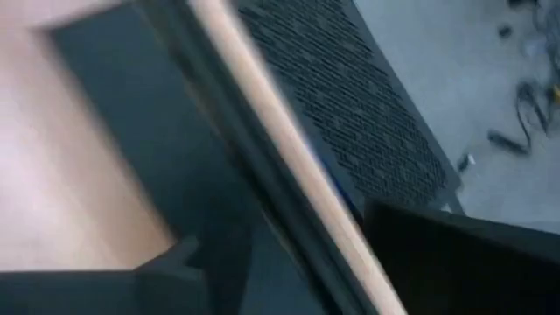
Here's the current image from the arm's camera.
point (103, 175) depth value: 0.147 m
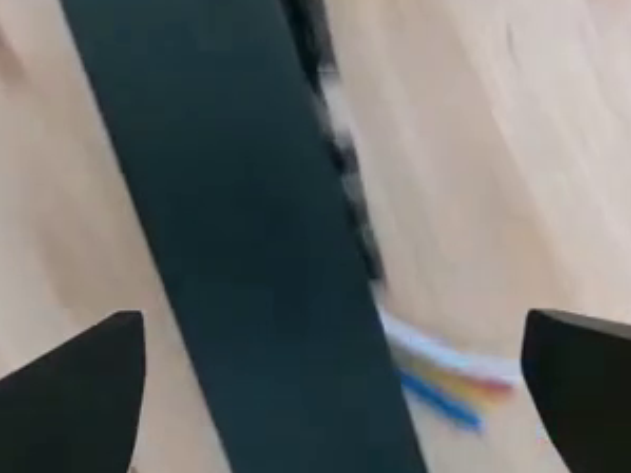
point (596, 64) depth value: 0.233 m
